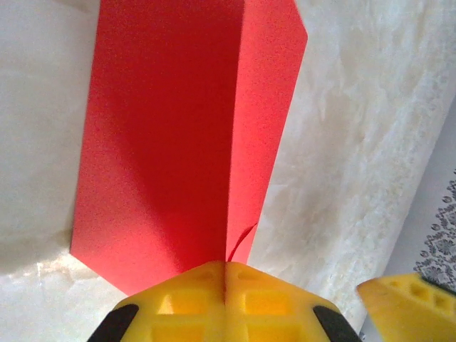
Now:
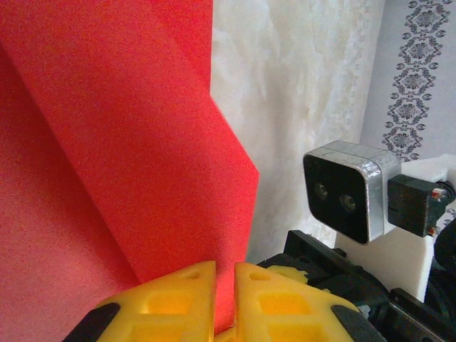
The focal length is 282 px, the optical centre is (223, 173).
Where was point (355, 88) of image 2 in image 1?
[423, 128]
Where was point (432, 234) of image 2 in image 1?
moved
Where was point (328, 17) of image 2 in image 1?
[398, 58]
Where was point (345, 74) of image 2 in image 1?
[411, 112]
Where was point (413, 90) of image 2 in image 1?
out of view
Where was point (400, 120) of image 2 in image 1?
out of view
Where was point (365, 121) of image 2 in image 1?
[432, 164]
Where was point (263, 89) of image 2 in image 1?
[323, 111]
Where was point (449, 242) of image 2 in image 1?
out of view
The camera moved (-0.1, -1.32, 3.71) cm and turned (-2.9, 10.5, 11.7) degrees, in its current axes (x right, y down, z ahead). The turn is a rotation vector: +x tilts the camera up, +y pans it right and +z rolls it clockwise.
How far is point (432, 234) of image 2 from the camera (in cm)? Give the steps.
In image 1: it moved, so can't triangulate
Depth by eye ≈ 11.9 cm
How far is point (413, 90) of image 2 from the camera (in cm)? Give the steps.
In image 1: out of view, so can't triangulate
Depth by eye ≈ 55.3 cm
